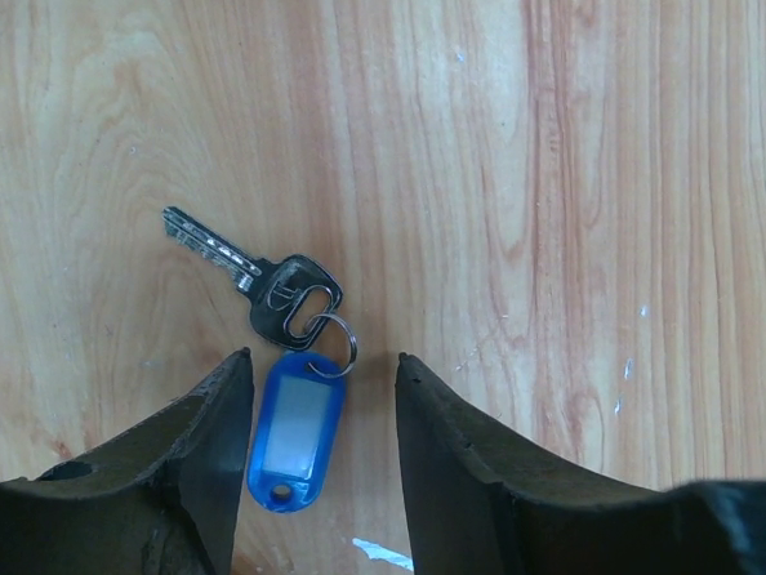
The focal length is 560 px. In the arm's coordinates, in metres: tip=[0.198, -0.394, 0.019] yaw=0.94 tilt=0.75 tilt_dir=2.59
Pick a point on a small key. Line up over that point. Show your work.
Small key: at (280, 284)
Spot straight below the gripper: (325, 360)
Error right in the image ~ -0.013 m
Error up in the image ~ 0.021 m
Image right, in the arm's axes = (cos(yaw), sin(yaw)) = (cos(0.94), sin(0.94)) = (0.590, 0.808)
Image up, in the arm's axes = (-sin(yaw), cos(yaw)) = (-0.808, 0.590)
Move = error right * image right + error up * image up = -0.013 * (0.590, 0.808) + 0.021 * (-0.808, 0.590) = (-0.025, 0.002) m
New position = tip + move = (0.198, -0.394) + (-0.025, 0.002) = (0.173, -0.392) m
Length of the move = sqrt((-0.025)**2 + 0.002**2) = 0.025 m
Already lined up (within 0.02 m)? 0.025 >= 0.02, so no
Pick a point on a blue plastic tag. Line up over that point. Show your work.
Blue plastic tag: at (302, 396)
Spot straight below the gripper: (325, 360)
Error right in the image ~ -0.006 m
Error up in the image ~ -0.009 m
Image right, in the arm's axes = (cos(yaw), sin(yaw)) = (cos(0.94), sin(0.94)) = (0.590, 0.808)
Image up, in the arm's axes = (-sin(yaw), cos(yaw)) = (-0.808, 0.590)
Move = error right * image right + error up * image up = -0.006 * (0.590, 0.808) + (-0.009) * (-0.808, 0.590) = (0.004, -0.010) m
New position = tip + move = (0.198, -0.394) + (0.004, -0.010) = (0.202, -0.404) m
Length of the move = sqrt(0.004**2 + (-0.010)**2) = 0.011 m
Already lined up (within 0.02 m)? 0.011 < 0.02, so yes
